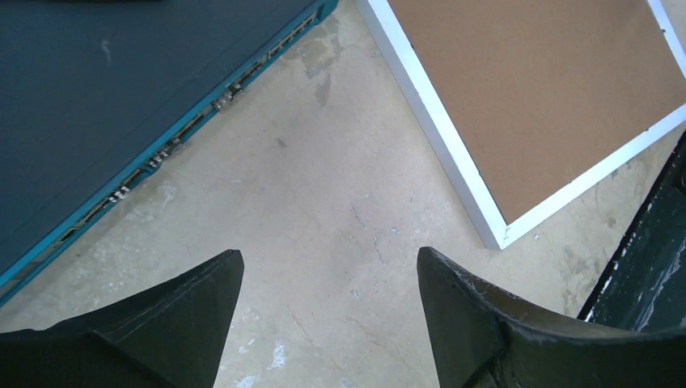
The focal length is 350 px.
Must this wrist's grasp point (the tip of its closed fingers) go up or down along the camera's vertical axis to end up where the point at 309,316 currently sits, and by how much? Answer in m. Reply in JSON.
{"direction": "down", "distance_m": 0.084}

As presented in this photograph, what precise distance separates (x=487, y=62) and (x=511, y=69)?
0.095 ft

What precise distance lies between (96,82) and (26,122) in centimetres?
5.2

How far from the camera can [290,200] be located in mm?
320

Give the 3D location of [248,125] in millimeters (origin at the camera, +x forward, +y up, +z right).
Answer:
(315, 65, -90)

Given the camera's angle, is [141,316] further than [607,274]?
No

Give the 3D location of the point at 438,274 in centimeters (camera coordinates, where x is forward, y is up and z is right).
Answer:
(11.9, -2.6, 3.1)

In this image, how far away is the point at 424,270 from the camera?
139mm

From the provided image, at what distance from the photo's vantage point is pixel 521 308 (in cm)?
8.3

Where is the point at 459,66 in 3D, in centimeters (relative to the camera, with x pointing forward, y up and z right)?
(34.3, 13.0, 11.1)

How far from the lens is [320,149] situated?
0.329 meters

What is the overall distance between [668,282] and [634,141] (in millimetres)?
175

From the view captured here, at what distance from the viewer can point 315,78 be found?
332 mm

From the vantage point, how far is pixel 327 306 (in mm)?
322

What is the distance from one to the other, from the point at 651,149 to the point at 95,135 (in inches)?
23.16

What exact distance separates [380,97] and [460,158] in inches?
3.89

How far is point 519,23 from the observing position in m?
0.364

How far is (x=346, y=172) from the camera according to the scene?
0.334 m

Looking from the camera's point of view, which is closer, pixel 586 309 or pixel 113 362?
pixel 113 362

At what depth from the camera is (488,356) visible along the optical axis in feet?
0.256

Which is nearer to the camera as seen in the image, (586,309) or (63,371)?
(63,371)

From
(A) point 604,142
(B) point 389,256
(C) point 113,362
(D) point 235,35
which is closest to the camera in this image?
(C) point 113,362

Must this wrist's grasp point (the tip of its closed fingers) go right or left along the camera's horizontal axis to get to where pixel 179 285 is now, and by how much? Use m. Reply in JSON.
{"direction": "left", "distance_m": 0.040}

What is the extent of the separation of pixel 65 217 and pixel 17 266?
4.2 centimetres

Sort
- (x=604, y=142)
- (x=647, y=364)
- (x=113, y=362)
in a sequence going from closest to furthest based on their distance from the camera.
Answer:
1. (x=647, y=364)
2. (x=113, y=362)
3. (x=604, y=142)

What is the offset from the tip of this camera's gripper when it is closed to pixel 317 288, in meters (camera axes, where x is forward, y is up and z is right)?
(0.173, -0.060, -0.021)

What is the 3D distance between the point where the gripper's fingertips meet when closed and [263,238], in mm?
178
